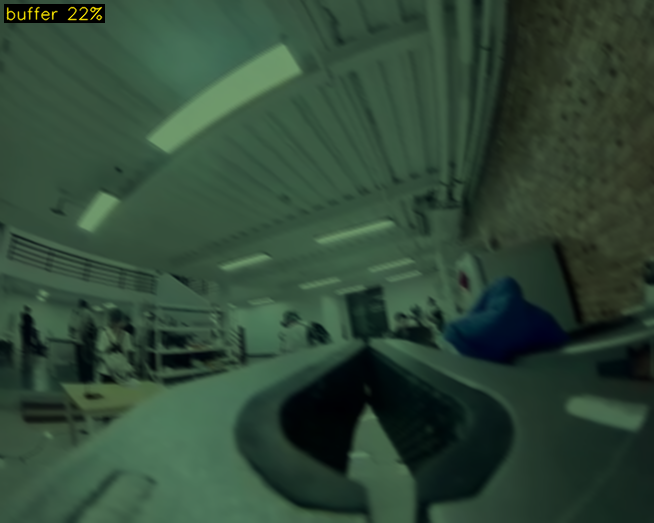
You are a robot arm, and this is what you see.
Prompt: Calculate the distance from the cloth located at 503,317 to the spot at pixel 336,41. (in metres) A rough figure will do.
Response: 1.7

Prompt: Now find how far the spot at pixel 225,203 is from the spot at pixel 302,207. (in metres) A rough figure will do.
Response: 1.0

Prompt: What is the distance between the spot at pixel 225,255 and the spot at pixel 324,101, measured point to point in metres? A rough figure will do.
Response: 3.4

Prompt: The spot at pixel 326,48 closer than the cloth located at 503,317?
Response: no

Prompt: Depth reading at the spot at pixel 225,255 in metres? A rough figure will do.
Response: 4.1

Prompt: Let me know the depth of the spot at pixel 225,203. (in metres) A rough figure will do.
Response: 2.8

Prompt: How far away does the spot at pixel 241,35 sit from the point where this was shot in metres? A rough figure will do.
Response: 0.9

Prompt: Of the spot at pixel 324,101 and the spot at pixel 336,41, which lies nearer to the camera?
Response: spot at pixel 336,41

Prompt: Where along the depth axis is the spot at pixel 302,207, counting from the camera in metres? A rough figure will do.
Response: 3.1

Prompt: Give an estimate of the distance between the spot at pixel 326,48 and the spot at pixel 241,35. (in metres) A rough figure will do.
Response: 0.5

